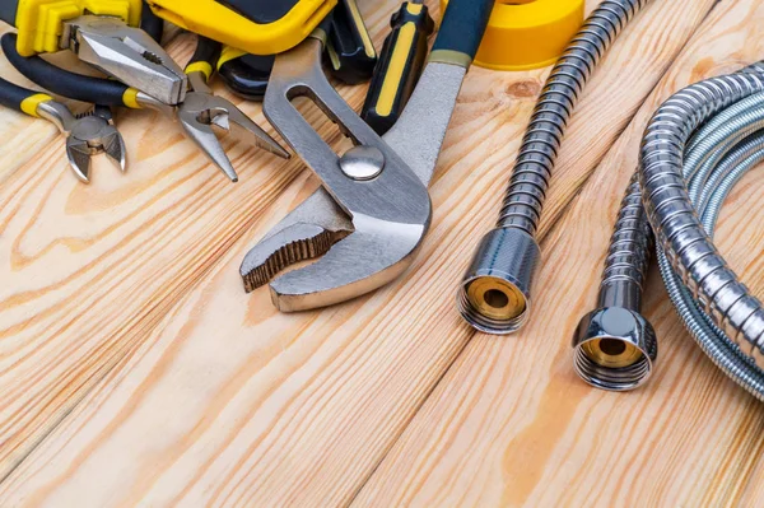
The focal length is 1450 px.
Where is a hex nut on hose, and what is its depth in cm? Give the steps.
Location: (499, 282)
Endpoints: (484, 331), (516, 228)
Apparent size = sqrt((516 - 484)**2 + (331 - 228)**2) = 108 px
True size ~ 3.5 cm
Depth = focal length * true size / apparent size = 1450 * 3.5 / 108 = 47.0 cm
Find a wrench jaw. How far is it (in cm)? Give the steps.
Location: (336, 254)
Endpoints: (240, 271), (425, 233)
Apparent size = sqrt((425 - 240)**2 + (271 - 233)**2) = 189 px
True size ~ 6.4 cm
Depth = focal length * true size / apparent size = 1450 * 6.4 / 189 = 49.1 cm
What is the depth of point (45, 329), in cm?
48.7
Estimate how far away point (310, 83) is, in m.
0.527
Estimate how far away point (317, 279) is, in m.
0.479
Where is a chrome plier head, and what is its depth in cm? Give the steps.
Location: (215, 111)
Endpoints: (191, 57), (237, 180)
Apparent size = sqrt((237 - 191)**2 + (180 - 57)**2) = 131 px
True size ~ 4.8 cm
Depth = focal length * true size / apparent size = 1450 * 4.8 / 131 = 53.1 cm
